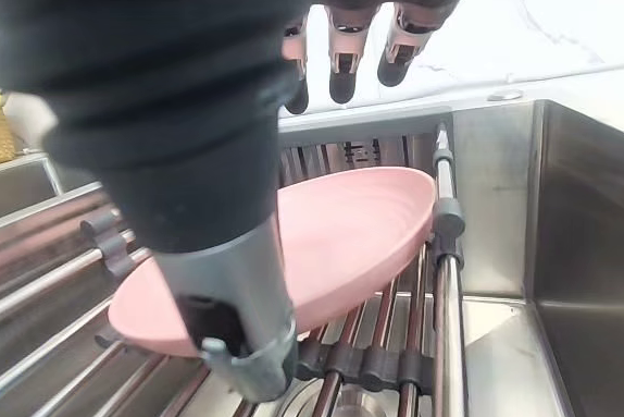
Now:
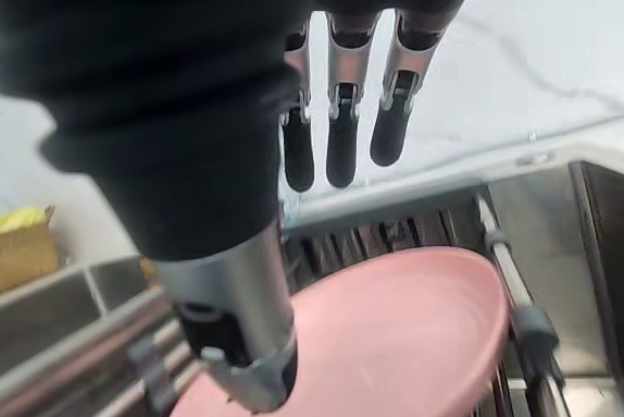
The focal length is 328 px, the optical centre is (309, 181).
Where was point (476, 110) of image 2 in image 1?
[465, 44]
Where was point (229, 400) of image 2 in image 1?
hidden
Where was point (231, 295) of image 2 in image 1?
on the gripper
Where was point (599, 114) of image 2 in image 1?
[577, 66]
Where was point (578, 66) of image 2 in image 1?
[572, 14]
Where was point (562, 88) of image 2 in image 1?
[551, 34]
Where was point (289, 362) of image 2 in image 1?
on the gripper
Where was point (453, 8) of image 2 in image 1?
on the gripper
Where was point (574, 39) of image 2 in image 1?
out of view
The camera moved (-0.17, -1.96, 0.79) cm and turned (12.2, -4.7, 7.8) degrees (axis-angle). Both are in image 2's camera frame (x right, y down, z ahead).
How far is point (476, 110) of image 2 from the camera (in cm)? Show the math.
Same point in image 1: (465, 44)
Lens distortion: small
Without the rotation = (465, 44) rotated by (-12.2, 4.7, -7.8) degrees = (472, 96)
Shift in y = 96 - 110 = -14 px
Pixels from centre = 96 - 181 = -85 px
Depth = (focal length * move down - pixels from centre * move ahead) / shift = (328 * (-1.96) - (-85) * 0.79) / (-14) = (-642.88 - (-67.15)) / (-14) = -575.73 / (-14) = 41.1 cm
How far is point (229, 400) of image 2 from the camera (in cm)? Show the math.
Same point in image 1: hidden, so can't triangulate
Depth: about 19.2 cm
